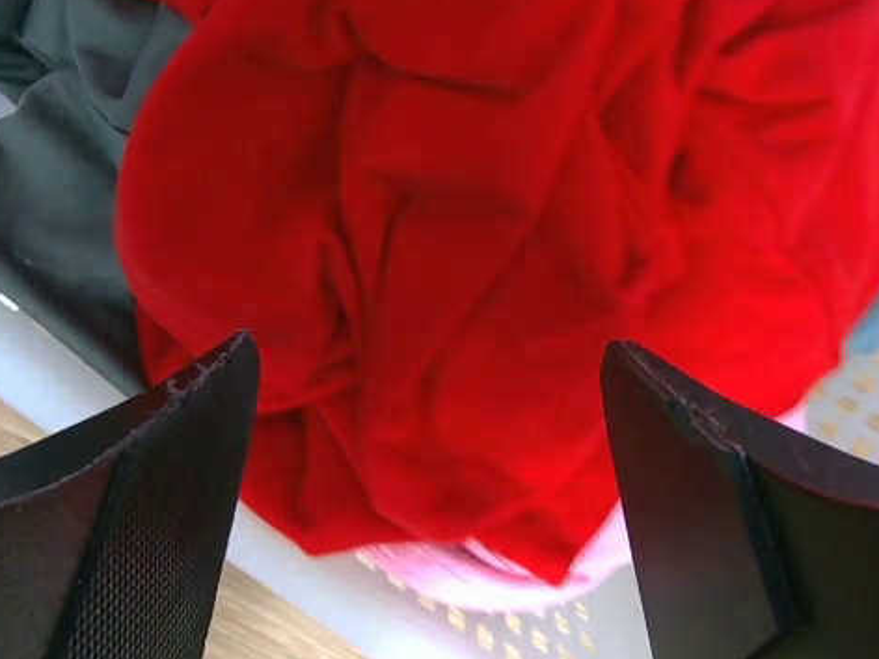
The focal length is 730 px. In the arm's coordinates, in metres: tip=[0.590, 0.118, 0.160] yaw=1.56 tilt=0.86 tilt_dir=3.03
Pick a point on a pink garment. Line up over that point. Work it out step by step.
Pink garment: at (464, 576)
Spot straight below the gripper: (430, 345)
Error right in the picture: about 0.012 m
Error up in the picture: about -0.068 m
Picture right, in the arm's axes = (cos(yaw), sin(yaw)) = (cos(1.56), sin(1.56)) = (0.011, 1.000)
Picture up, in the arm's axes = (-sin(yaw), cos(yaw)) = (-1.000, 0.011)
Move = error right * picture right + error up * picture up = 0.012 * (0.011, 1.000) + (-0.068) * (-1.000, 0.011) = (0.068, 0.011) m
New position = tip + move = (0.590, 0.118) + (0.068, 0.011) = (0.658, 0.129) m
Distance to move = sqrt(0.068^2 + 0.011^2) = 0.069 m
Lined up before moving (within 0.02 m)? 0.069 >= 0.02, so no
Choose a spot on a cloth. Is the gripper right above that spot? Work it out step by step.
Cloth: at (507, 108)
Spot straight below the gripper: (430, 345)
Error right in the picture: about 0.015 m
Error up in the picture: about 0.050 m
Picture right, in the arm's axes = (cos(yaw), sin(yaw)) = (cos(1.56), sin(1.56)) = (0.011, 1.000)
Picture up, in the arm's axes = (-sin(yaw), cos(yaw)) = (-1.000, 0.011)
Move = error right * picture right + error up * picture up = 0.015 * (0.011, 1.000) + 0.050 * (-1.000, 0.011) = (-0.050, 0.016) m
New position = tip + move = (0.590, 0.118) + (-0.050, 0.016) = (0.540, 0.134) m
Distance to move = sqrt((-0.050)^2 + 0.016^2) = 0.052 m
Lined up (within 0.02 m)? 0.052 >= 0.02, so no
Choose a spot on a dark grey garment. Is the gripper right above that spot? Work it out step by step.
Dark grey garment: at (17, 203)
Spot straight below the gripper: (430, 345)
Error right in the picture: about -0.105 m
Error up in the picture: about 0.033 m
Picture right, in the arm's axes = (cos(yaw), sin(yaw)) = (cos(1.56), sin(1.56)) = (0.011, 1.000)
Picture up, in the arm's axes = (-sin(yaw), cos(yaw)) = (-1.000, 0.011)
Move = error right * picture right + error up * picture up = -0.105 * (0.011, 1.000) + 0.033 * (-1.000, 0.011) = (-0.034, -0.105) m
New position = tip + move = (0.590, 0.118) + (-0.034, -0.105) = (0.556, 0.013) m
Distance to move = sqrt((-0.034)^2 + (-0.105)^2) = 0.110 m
Lined up (within 0.02 m)? 0.110 >= 0.02, so no
